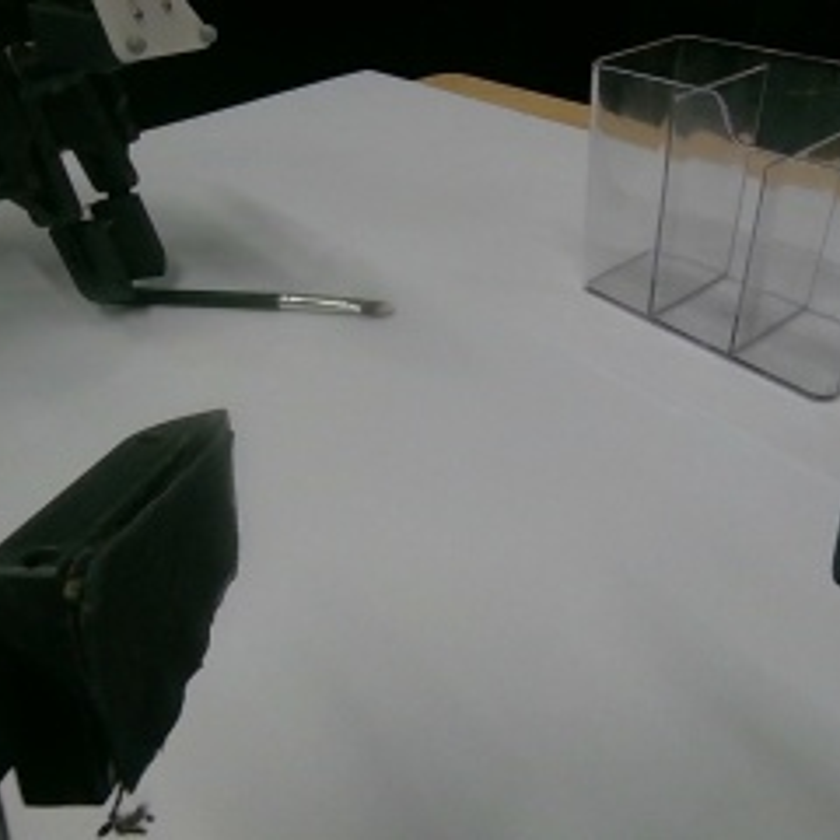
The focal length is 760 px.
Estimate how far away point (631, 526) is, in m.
0.243
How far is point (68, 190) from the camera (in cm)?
32.1
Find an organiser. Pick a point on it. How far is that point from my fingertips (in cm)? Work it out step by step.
Where the fingertips would meet: at (521, 463), depth ≈ 11.2 cm
Organiser: at (778, 159), depth ≈ 25.4 cm
Ahead = object depth − fingertip depth = 25.4 − 11.2 = 14.2 cm
Right of the fingertips ≈ 9.8 cm
Down from the fingertips ≈ -9.4 cm
Straight-line distance = √(ahead² + right² + down²) = √(14.2² + 9.8² + (-9.4)²) = 19.6 cm
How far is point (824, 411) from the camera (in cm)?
28.1
